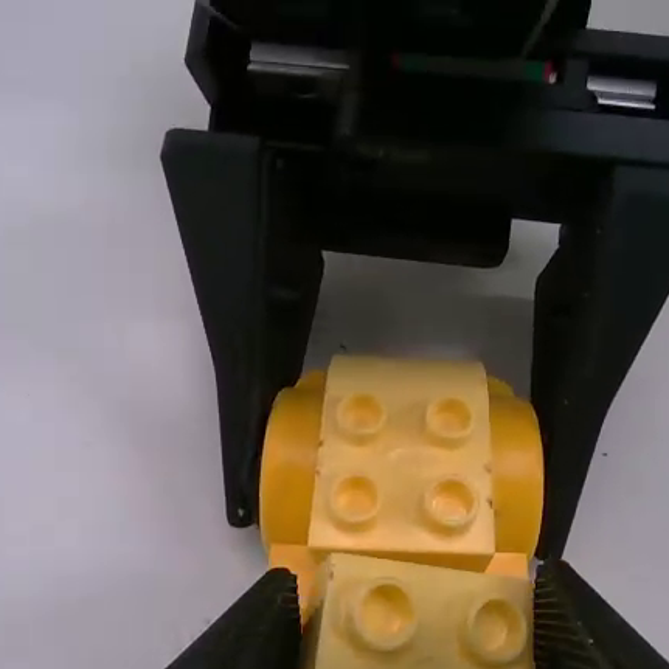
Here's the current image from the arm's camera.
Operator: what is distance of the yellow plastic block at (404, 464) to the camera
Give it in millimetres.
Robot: 109
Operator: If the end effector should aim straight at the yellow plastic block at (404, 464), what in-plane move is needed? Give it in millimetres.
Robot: 2 to the left and 11 up
